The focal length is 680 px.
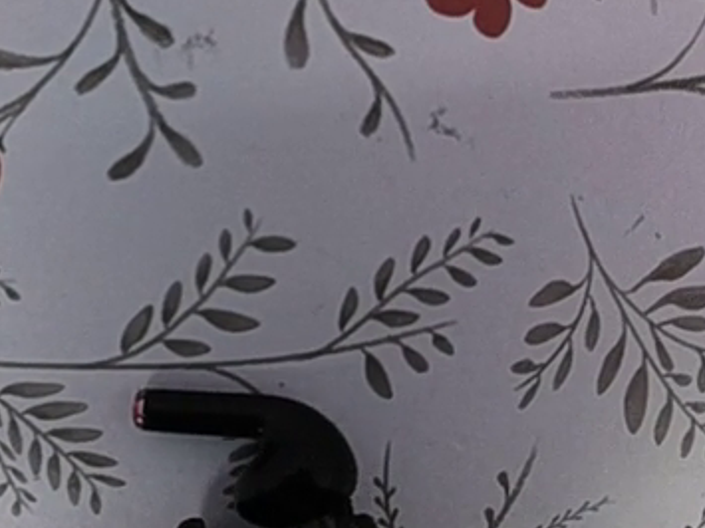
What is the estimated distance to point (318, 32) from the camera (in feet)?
0.294

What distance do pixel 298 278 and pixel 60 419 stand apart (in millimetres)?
41

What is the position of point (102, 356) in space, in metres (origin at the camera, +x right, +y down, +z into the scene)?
(-0.035, 0.014, 0.092)

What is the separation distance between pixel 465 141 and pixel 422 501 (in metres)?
0.054

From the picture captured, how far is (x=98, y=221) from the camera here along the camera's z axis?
89mm

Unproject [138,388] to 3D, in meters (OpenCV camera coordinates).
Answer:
(-0.030, 0.018, 0.093)

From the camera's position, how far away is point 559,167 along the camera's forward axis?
0.097m

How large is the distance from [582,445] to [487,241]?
0.125 feet

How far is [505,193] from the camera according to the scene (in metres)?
0.096

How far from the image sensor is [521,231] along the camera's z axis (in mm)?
97

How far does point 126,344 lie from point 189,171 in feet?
0.086

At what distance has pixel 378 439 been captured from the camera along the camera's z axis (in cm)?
9.9

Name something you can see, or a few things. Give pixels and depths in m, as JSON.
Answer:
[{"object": "black earbud", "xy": [271, 461], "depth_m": 0.094}, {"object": "floral table", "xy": [564, 243], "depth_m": 0.098}]

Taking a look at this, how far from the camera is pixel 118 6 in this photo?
0.085 meters

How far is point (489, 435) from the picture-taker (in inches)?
3.97

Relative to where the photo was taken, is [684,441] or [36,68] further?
[684,441]
